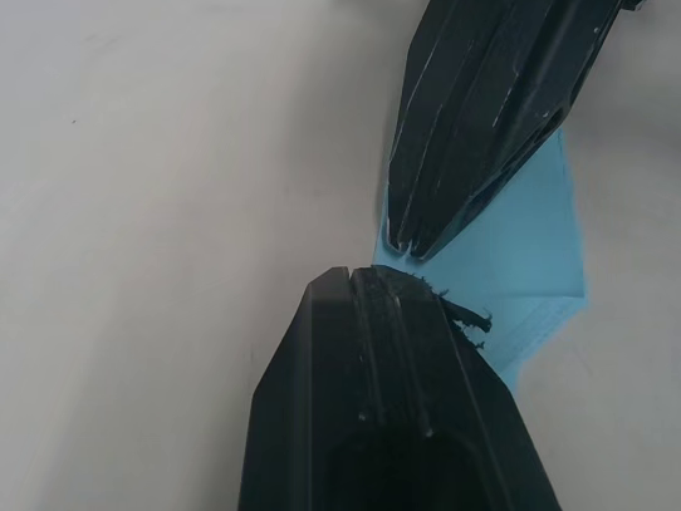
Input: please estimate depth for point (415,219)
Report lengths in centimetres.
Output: 9.9
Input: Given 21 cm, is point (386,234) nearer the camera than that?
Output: Yes.
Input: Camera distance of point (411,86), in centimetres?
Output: 9.9
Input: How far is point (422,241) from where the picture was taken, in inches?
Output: 3.9
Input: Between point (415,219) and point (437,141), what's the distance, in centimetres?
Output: 1.6
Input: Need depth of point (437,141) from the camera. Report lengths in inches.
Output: 3.7
